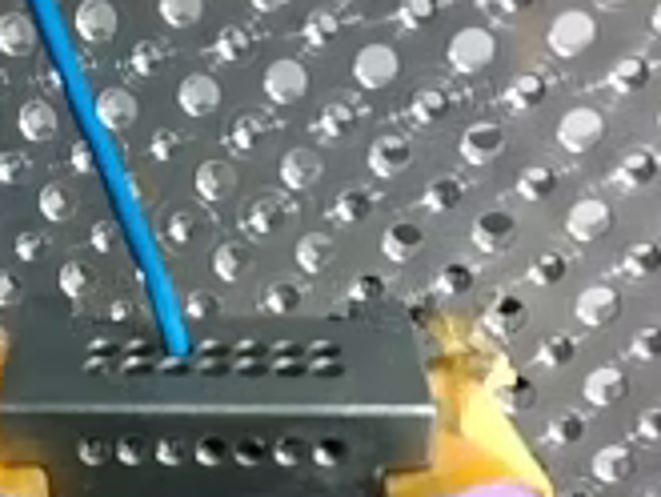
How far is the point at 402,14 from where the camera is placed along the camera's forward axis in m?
0.258

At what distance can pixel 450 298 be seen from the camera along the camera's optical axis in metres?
0.278

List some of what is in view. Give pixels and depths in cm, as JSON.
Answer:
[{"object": "connector", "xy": [206, 378], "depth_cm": 11.9}]

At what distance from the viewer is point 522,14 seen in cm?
25.5

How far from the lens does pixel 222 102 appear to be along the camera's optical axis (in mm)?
270

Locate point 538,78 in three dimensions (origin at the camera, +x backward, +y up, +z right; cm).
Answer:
(-25.9, 3.5, 4.3)

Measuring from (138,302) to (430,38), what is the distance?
9.4 centimetres

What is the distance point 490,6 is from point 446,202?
0.143 feet

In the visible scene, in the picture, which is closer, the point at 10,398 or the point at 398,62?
the point at 10,398

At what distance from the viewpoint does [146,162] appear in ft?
0.909

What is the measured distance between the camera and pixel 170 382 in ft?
0.387

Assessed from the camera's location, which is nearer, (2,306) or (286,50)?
(286,50)

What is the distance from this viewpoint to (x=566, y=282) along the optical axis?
10.74 inches

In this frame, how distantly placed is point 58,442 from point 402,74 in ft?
0.532

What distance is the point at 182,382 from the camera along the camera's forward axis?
0.387 feet

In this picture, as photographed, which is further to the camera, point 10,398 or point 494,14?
point 494,14

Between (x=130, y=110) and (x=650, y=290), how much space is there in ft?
0.402

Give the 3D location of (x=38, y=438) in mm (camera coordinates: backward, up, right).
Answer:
(-116, -19, -29)
